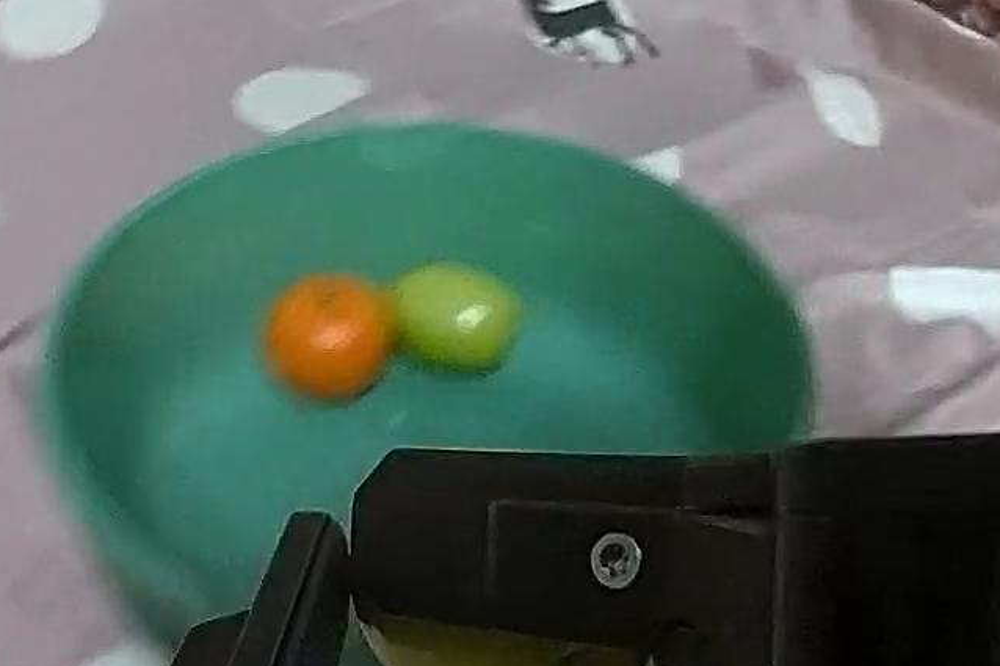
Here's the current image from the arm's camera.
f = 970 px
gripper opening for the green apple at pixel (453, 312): 4.3 centimetres
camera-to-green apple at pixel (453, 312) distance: 32.6 centimetres
